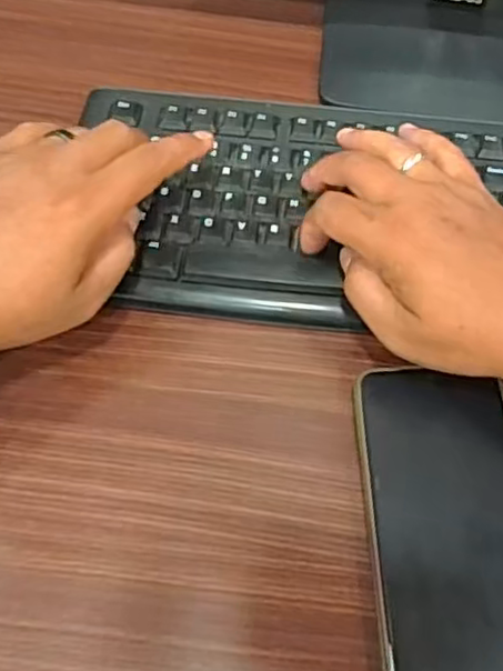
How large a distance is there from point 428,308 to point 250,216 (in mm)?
134

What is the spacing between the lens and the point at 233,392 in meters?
0.383

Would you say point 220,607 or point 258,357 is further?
point 258,357

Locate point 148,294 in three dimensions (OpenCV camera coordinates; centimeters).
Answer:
(-5.5, -2.5, 40.0)

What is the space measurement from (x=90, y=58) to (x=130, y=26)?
0.042 meters

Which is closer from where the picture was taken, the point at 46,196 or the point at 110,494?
the point at 46,196

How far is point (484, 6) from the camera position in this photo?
490mm

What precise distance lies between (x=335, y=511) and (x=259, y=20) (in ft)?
1.188

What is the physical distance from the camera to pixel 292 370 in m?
0.387

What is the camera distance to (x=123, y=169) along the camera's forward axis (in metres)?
0.336

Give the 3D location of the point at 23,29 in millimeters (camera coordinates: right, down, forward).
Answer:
(-163, -221, 499)

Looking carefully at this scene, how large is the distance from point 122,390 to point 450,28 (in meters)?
0.346

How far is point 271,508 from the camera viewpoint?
1.177 ft

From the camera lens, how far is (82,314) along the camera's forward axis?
0.351m

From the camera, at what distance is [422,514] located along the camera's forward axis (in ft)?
1.128

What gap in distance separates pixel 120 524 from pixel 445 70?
357mm

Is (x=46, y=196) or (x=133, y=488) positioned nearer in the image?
(x=46, y=196)

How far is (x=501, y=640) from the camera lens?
32.2 cm

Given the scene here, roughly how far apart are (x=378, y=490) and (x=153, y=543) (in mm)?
107

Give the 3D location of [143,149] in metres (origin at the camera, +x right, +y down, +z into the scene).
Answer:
(-0.052, -0.093, 0.346)

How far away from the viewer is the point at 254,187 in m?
0.418
